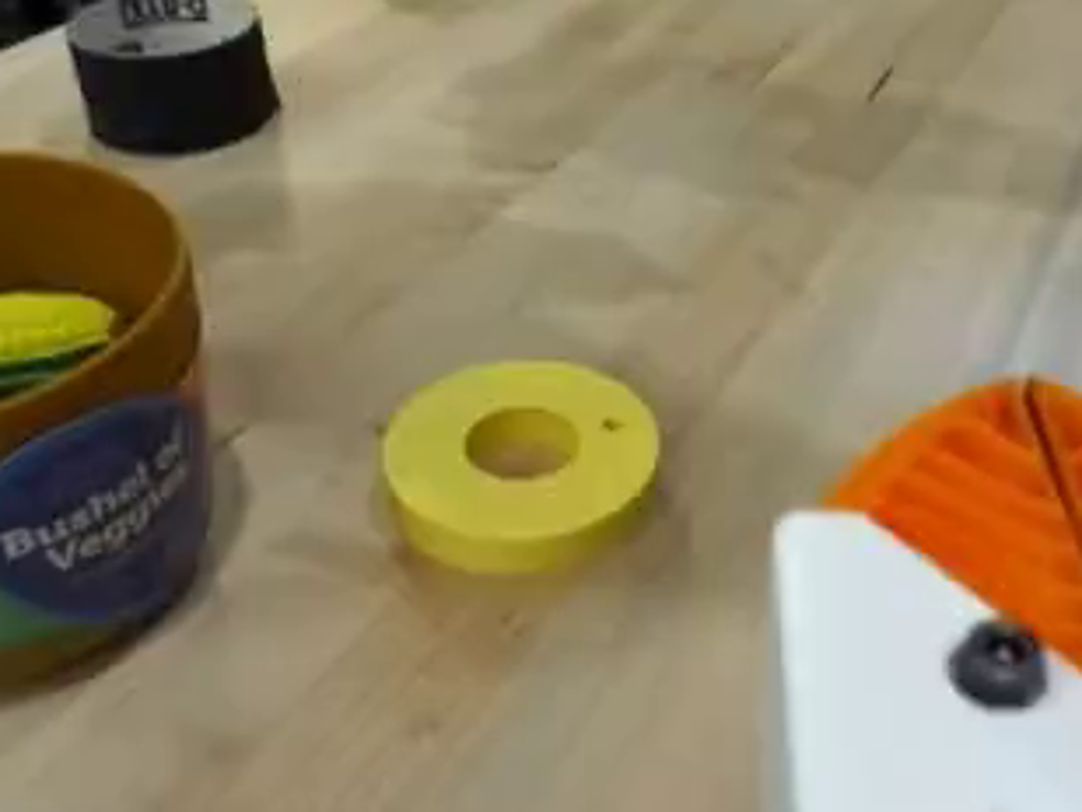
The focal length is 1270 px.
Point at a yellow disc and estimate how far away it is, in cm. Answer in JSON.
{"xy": [519, 442], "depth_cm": 42.9}
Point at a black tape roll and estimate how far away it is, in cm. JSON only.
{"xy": [169, 43], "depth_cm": 57.9}
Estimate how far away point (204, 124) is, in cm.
58.6
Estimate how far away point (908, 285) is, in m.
0.527
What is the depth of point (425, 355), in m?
0.474
